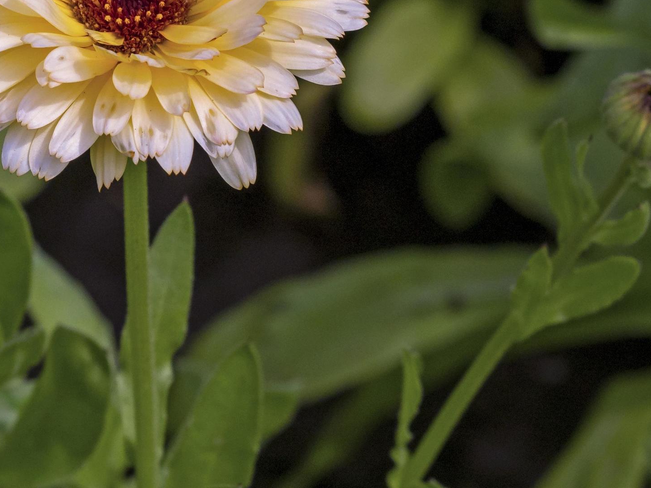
(1) Ranking the flower disk florets and pixel (644, 392) by distance from the camera, which comes out farther?
Solution: pixel (644, 392)
(2) What's the depth of pixel (300, 306) in this frame in inches? Just the number.
Solution: 15.6
(3) Camera-to-pixel (573, 232) range in inches? Just the number.
Solution: 9.7
(4) 10 in: is pixel (193, 112) farther than that from the camera?
Solution: No.
